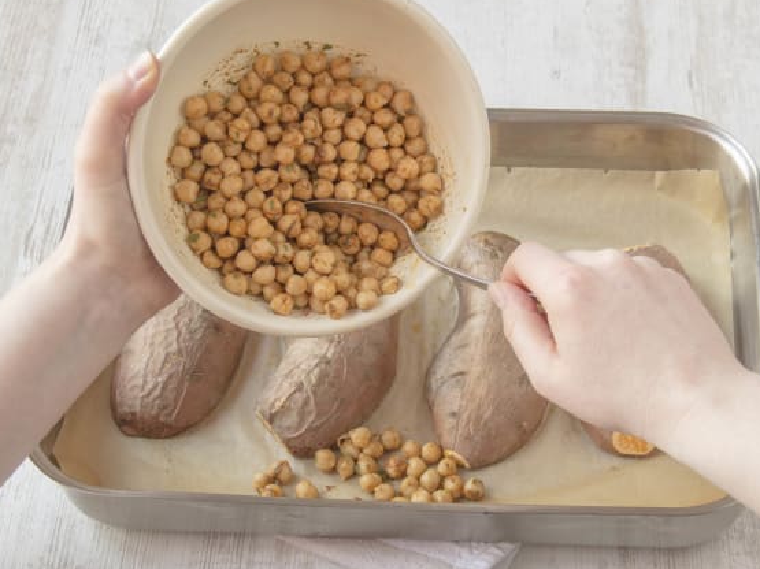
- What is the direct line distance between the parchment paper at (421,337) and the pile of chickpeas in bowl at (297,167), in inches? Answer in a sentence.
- They're about 6 inches apart.
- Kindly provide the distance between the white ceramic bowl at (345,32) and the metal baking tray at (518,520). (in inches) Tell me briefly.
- Somewhere around 10 inches.
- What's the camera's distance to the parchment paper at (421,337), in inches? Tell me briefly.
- 36 inches or so.
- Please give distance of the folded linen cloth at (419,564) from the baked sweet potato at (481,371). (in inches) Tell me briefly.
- Around 4 inches, point to point.
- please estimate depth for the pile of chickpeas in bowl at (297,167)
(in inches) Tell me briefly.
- Looks like 32 inches.
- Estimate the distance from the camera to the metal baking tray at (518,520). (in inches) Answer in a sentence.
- It's about 33 inches away.
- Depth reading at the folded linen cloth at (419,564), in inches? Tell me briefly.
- About 34 inches from the camera.
